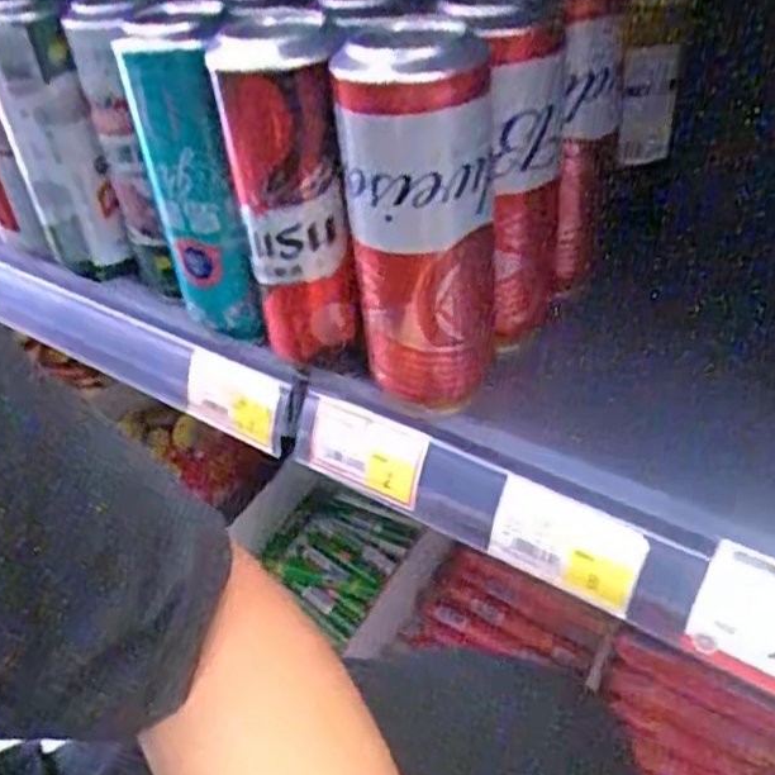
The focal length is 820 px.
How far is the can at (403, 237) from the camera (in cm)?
35.2
